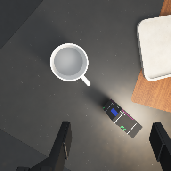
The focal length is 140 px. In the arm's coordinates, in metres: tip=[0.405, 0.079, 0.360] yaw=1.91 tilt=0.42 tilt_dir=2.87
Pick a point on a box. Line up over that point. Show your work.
Box: pixel (122, 118)
Spot straight below the gripper: (78, 80)
Error right in the image ≈ 0.097 m
Error up in the image ≈ -0.085 m
Image right, in the arm's axes = (cos(yaw), sin(yaw)) = (cos(1.91), sin(1.91)) = (-0.333, 0.943)
Image up, in the arm's axes = (-sin(yaw), cos(yaw)) = (-0.943, -0.333)
Move = error right × image right + error up × image up = 0.097 × (-0.333, 0.943) + (-0.085) × (-0.943, -0.333) = (0.048, 0.120) m
New position = tip + move = (0.405, 0.079) + (0.048, 0.120) = (0.453, 0.199) m
Length of the move = √(0.048² + 0.120²) = 0.129 m
Lined up before moving (within 0.02 m)? 0.129 ≥ 0.02, so no
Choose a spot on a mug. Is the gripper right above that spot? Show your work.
Mug: pixel (69, 62)
Spot straight below the gripper: (78, 80)
Error right in the image ≈ -0.024 m
Error up in the image ≈ 0.051 m
Image right, in the arm's axes = (cos(yaw), sin(yaw)) = (cos(1.91), sin(1.91)) = (-0.333, 0.943)
Image up, in the arm's axes = (-sin(yaw), cos(yaw)) = (-0.943, -0.333)
Move = error right × image right + error up × image up = -0.024 × (-0.333, 0.943) + 0.051 × (-0.943, -0.333) = (-0.040, -0.040) m
New position = tip + move = (0.405, 0.079) + (-0.040, -0.040) = (0.365, 0.039) m
Length of the move = √((-0.040)² + (-0.040)²) = 0.057 m
Lined up (within 0.02 m)? 0.057 ≥ 0.02, so no
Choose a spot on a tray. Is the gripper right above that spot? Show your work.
Tray: pixel (160, 47)
Spot straight below the gripper: (78, 80)
Error right in the image ≈ 0.259 m
Error up in the image ≈ 0.097 m
Image right, in the arm's axes = (cos(yaw), sin(yaw)) = (cos(1.91), sin(1.91)) = (-0.333, 0.943)
Image up, in the arm's axes = (-sin(yaw), cos(yaw)) = (-0.943, -0.333)
Move = error right × image right + error up × image up = 0.259 × (-0.333, 0.943) + 0.097 × (-0.943, -0.333) = (-0.178, 0.212) m
New position = tip + move = (0.405, 0.079) + (-0.178, 0.212) = (0.227, 0.291) m
Length of the move = √((-0.178)² + 0.212²) = 0.277 m
Lined up (within 0.02 m)? 0.277 ≥ 0.02, so no
